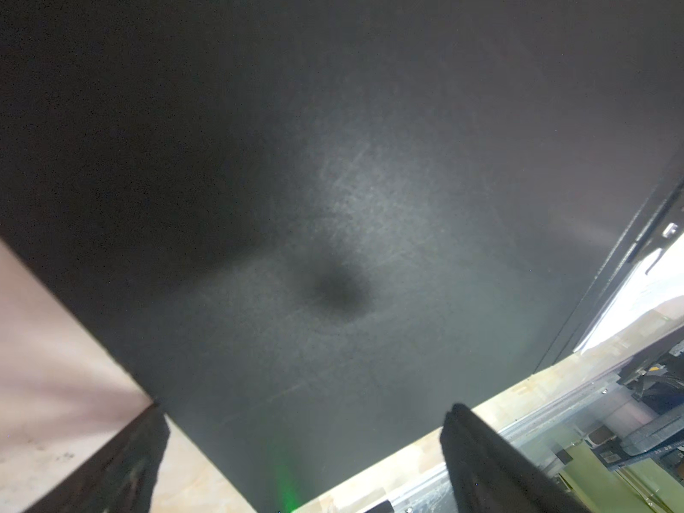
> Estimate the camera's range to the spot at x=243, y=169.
2.3 in
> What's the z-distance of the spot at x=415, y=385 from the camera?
6.4 in
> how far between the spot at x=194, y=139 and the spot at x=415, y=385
6.1 in
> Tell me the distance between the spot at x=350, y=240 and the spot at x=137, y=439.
3.0 in
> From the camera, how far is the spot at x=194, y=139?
2.0 in
